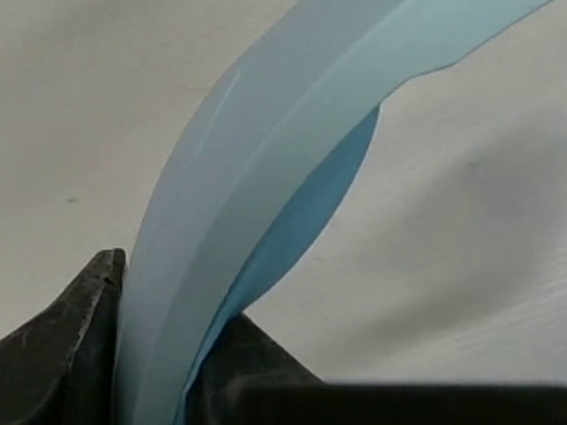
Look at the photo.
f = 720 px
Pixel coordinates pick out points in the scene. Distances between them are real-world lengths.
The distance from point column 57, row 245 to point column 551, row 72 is 24 centimeters.
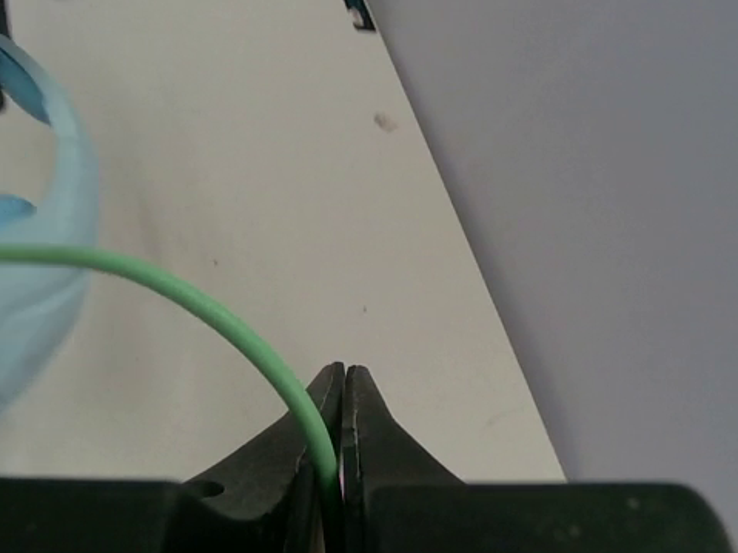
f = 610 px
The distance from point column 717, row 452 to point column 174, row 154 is 56 centimeters.
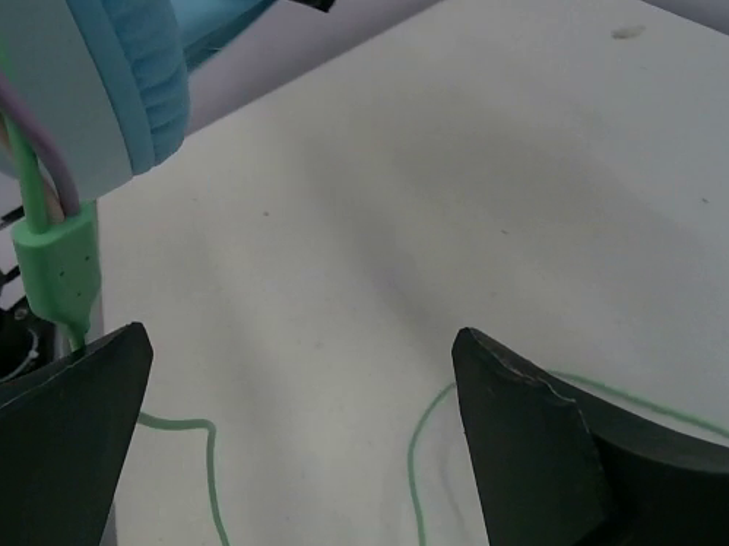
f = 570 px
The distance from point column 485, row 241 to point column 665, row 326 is 16 centimeters.
